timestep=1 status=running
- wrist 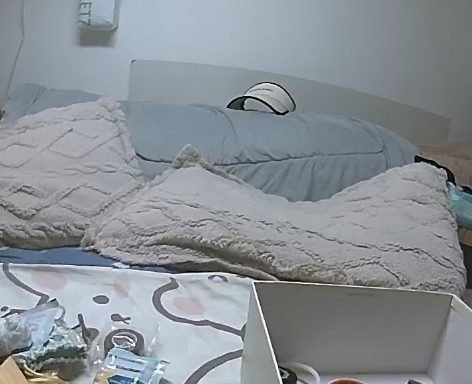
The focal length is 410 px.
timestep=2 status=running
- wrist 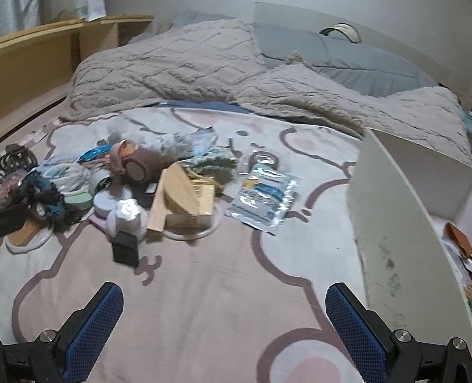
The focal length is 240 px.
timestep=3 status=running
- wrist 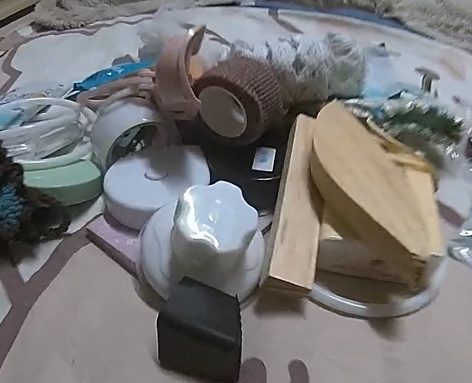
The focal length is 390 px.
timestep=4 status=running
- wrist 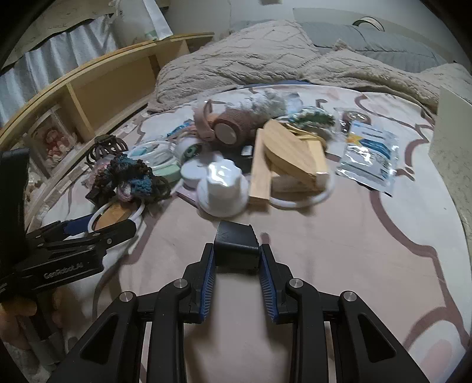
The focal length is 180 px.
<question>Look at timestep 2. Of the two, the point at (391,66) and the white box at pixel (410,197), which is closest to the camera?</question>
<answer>Should be the white box at pixel (410,197).</answer>
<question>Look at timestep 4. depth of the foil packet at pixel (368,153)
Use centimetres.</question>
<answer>It's roughly 15.3cm from the lens.</answer>
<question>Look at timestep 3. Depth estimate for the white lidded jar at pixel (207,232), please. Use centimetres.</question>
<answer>I'd estimate 12.5cm.</answer>
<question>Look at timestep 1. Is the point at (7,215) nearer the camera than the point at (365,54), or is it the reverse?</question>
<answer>That would be the point at (7,215).</answer>
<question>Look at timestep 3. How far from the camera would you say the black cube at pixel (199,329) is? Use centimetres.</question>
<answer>About 11.4cm.</answer>
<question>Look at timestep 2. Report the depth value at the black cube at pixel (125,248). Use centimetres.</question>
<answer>The camera is 21.4cm from the black cube at pixel (125,248).</answer>
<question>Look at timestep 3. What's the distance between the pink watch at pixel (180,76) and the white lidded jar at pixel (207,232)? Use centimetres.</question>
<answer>Best guess: 7.5cm.</answer>
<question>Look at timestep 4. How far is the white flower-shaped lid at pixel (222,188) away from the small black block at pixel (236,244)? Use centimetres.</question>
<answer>It's about 4.9cm.</answer>
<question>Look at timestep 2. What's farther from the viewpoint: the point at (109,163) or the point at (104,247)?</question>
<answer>The farther one is the point at (109,163).</answer>
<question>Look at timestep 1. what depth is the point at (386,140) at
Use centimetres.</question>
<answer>I'd say 111.8cm.</answer>
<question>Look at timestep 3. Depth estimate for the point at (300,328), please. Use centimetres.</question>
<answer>Close to 13.6cm.</answer>
